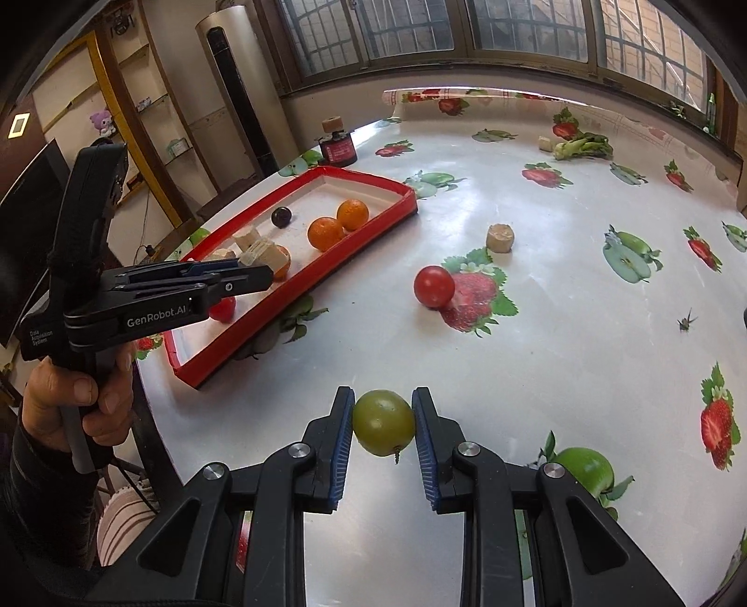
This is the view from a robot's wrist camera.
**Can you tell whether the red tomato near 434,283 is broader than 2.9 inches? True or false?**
False.

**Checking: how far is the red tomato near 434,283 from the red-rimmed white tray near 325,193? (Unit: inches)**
11

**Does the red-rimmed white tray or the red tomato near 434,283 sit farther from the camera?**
red-rimmed white tray

